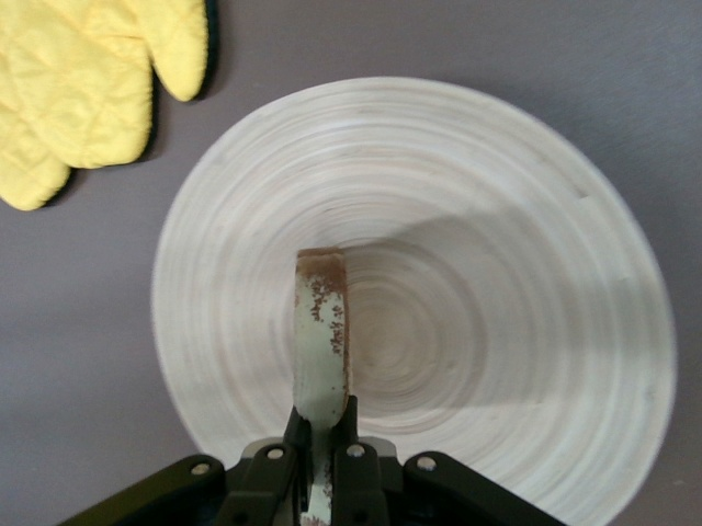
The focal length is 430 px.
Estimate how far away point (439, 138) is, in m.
0.21
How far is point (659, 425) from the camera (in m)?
0.20
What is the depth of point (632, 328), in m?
0.20
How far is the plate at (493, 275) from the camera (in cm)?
23.9
